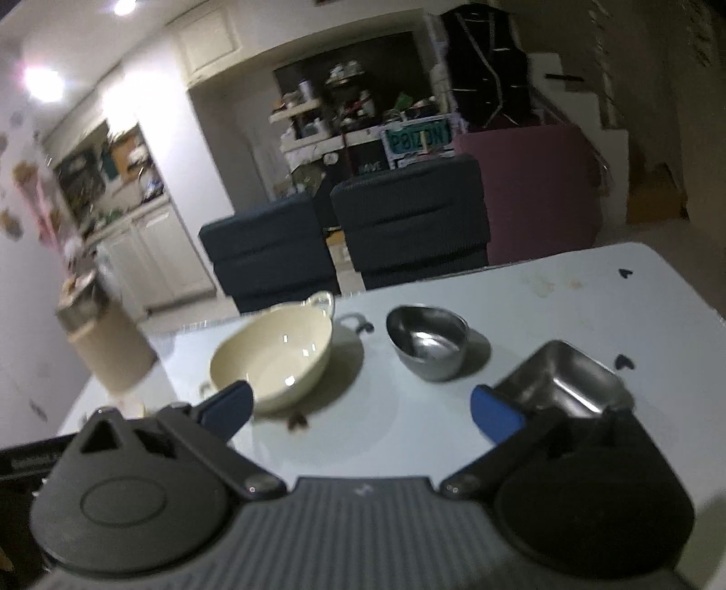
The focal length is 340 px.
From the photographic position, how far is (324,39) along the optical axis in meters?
1.57

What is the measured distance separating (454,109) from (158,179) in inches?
85.49

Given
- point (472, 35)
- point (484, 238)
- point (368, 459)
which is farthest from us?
point (472, 35)

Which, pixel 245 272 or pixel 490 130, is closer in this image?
pixel 245 272

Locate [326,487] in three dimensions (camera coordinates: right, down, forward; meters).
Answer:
(-0.006, 0.032, 0.056)

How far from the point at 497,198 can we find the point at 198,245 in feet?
6.83

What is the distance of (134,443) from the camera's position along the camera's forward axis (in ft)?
0.20

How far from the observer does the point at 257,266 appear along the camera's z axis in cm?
100.4

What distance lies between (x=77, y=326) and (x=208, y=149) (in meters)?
1.78

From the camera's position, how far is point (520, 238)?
172.9 cm

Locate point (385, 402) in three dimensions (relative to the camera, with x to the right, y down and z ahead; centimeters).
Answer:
(2.8, 11.1, 39.9)

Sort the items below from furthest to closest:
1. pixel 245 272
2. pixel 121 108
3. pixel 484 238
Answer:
pixel 121 108 > pixel 245 272 > pixel 484 238

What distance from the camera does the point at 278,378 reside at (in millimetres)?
487

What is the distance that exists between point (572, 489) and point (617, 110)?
8.200ft

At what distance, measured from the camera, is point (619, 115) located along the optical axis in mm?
1429

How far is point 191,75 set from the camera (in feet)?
4.98

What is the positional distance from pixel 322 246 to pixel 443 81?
53.58 inches

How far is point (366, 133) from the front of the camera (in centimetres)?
181.6

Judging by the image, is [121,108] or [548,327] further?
[121,108]

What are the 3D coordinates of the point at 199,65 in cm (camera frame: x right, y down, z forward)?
(-99.3, -150.5, 148.0)

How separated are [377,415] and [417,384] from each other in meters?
0.06

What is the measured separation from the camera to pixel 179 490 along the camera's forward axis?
0.05m

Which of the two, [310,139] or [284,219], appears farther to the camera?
[310,139]
